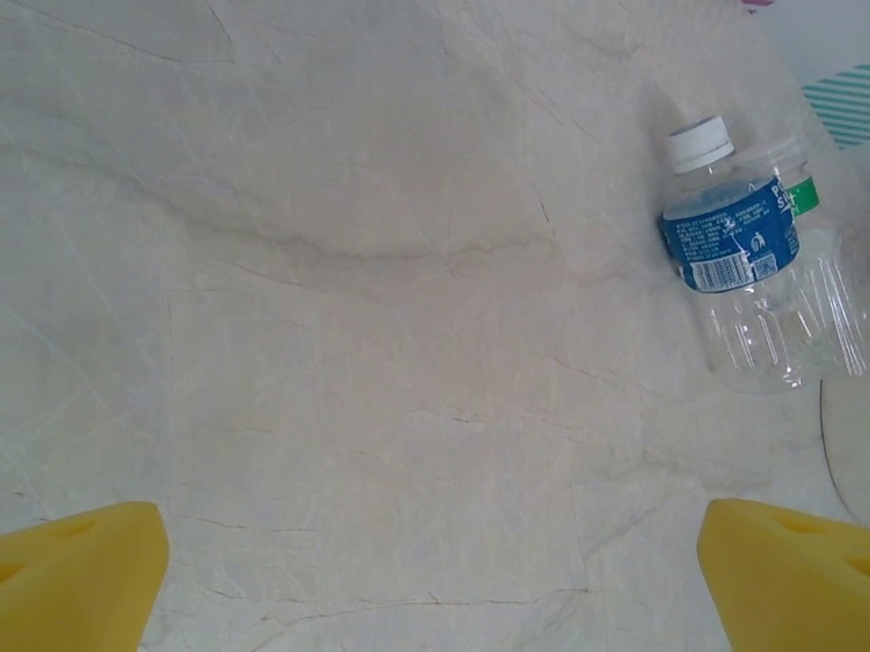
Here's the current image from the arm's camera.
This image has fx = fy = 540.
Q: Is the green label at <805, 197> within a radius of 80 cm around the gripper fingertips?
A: yes
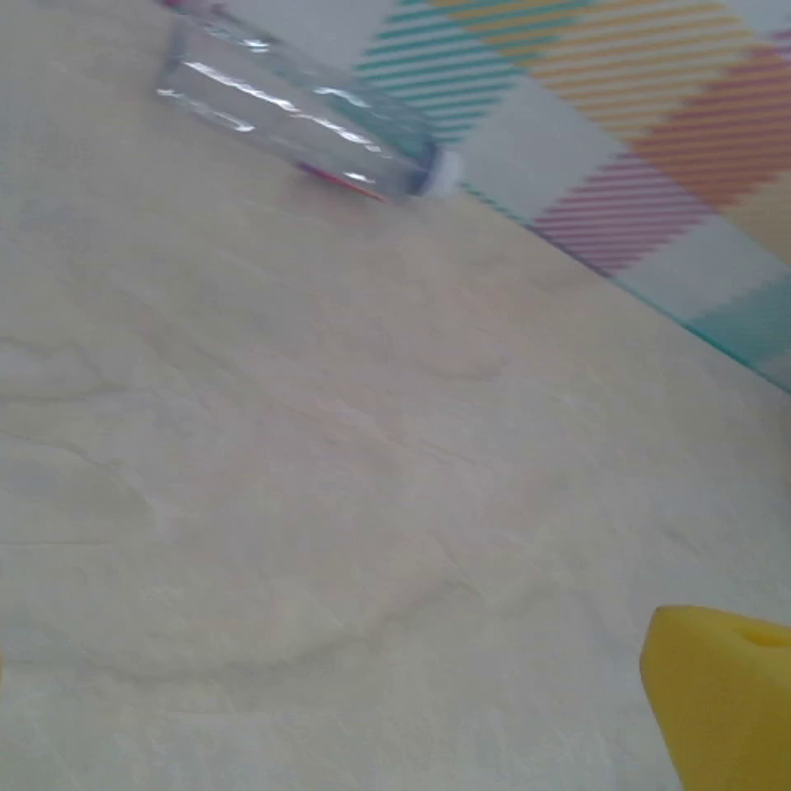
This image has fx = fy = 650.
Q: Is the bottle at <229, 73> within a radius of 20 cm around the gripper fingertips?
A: no
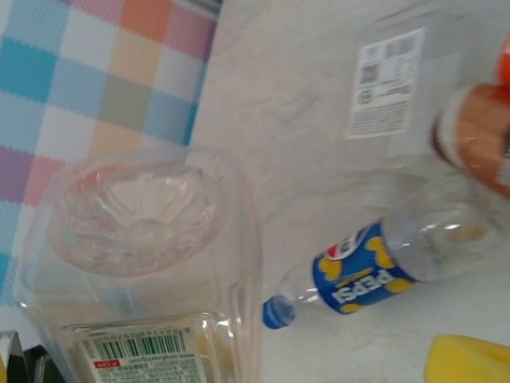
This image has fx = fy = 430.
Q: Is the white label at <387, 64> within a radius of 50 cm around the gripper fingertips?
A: yes
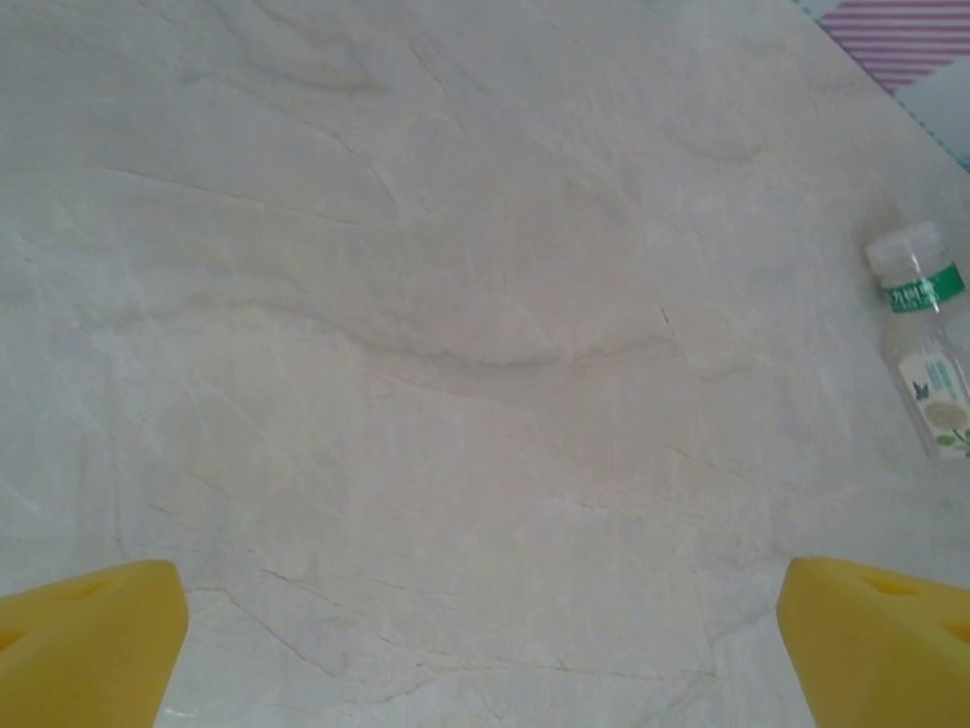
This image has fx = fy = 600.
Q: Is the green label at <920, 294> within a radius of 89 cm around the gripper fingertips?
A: yes
